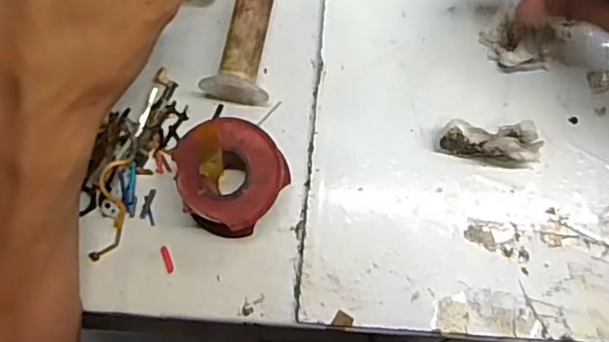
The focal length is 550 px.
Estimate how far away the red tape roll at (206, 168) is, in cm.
26.2
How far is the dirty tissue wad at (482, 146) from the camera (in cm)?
26.1
